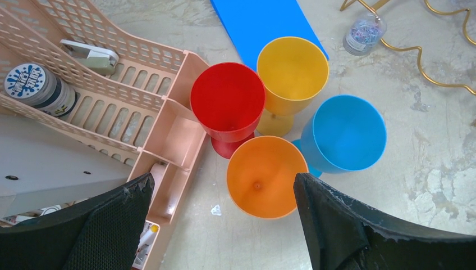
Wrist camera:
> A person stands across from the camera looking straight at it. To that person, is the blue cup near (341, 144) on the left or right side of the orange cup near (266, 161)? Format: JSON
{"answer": "left"}
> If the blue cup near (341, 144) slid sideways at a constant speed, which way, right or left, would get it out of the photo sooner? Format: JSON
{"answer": "right"}
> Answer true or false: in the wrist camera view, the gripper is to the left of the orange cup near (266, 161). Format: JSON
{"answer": "true"}
